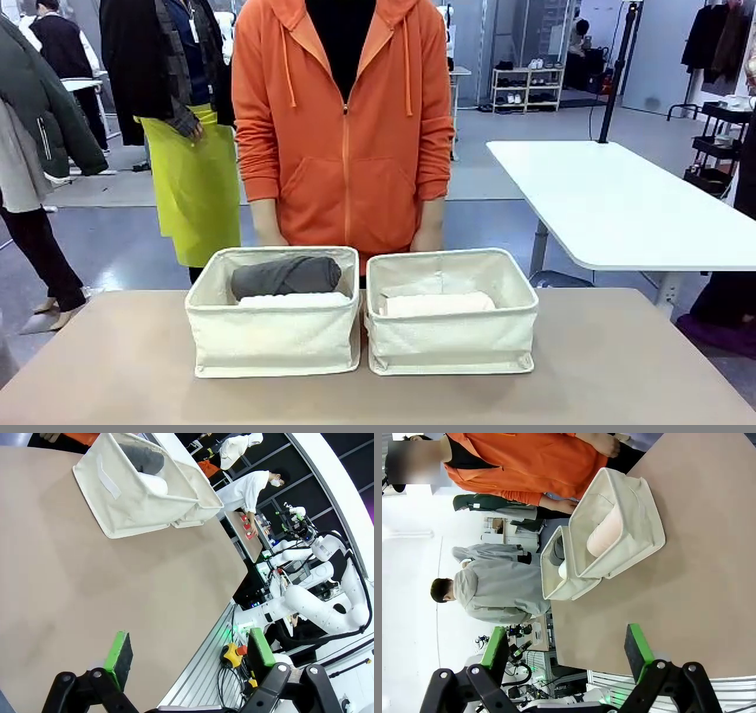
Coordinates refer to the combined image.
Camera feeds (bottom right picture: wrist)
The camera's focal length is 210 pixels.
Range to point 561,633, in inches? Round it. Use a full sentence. The distance between the lens and point 561,633 is 43 inches.
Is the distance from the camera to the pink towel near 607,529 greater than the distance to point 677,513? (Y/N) Y
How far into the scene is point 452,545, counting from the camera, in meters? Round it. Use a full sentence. The distance between the lens and point 452,545 is 4.90 meters.
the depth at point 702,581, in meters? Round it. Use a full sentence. Relative to the camera, point 702,581 sits at a depth of 0.38 meters.
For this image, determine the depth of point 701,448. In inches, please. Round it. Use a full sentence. In this image, the depth of point 701,448 is roughly 13 inches.
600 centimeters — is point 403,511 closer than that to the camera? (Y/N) Y
